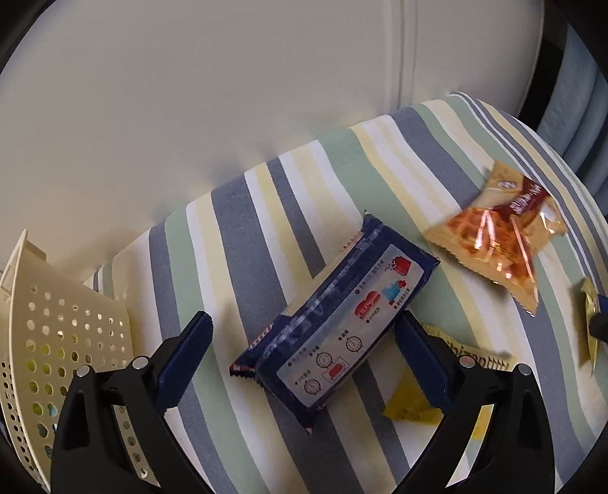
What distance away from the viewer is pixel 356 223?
6.67 inches

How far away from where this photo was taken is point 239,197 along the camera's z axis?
0.193 m

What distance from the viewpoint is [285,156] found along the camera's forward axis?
0.659 feet

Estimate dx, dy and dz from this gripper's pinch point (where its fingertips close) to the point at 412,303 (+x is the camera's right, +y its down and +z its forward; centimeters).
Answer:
(7.4, 0.1, 0.9)

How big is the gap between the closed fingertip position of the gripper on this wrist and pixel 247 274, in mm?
55

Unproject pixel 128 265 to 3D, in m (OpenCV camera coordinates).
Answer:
(-0.171, 0.016, 0.185)

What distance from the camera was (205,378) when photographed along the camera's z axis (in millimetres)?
137

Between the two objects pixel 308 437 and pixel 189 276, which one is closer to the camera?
pixel 308 437

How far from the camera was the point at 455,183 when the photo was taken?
0.171 m

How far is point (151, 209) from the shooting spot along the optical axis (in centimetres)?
17.3

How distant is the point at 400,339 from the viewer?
110 mm

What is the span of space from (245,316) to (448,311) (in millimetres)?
139

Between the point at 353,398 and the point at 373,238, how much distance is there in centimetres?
10.0

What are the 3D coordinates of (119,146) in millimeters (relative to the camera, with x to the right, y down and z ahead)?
(-126, -71, 114)

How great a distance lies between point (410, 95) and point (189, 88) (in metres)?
0.218

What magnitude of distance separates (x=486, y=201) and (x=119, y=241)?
12.24 inches

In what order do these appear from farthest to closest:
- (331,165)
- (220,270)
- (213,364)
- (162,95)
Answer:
(331,165) → (220,270) → (213,364) → (162,95)

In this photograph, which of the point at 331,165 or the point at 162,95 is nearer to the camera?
the point at 162,95

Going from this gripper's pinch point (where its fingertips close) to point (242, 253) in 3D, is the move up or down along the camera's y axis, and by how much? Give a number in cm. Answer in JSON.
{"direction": "up", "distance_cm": 3.1}

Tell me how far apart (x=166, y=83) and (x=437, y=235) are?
8.26 inches

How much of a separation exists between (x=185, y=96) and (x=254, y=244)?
0.120m

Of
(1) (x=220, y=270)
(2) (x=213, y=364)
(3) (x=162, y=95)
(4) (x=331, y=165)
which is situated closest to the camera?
(3) (x=162, y=95)

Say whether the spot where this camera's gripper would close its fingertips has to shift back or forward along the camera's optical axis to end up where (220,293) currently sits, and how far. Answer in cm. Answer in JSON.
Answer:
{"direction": "forward", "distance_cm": 3.2}

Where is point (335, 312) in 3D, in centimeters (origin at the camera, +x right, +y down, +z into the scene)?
(1.8, 3.4, 12.2)

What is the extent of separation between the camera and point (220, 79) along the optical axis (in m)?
0.118

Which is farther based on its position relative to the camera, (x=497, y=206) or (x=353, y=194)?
(x=353, y=194)

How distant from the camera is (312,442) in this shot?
11.1 cm
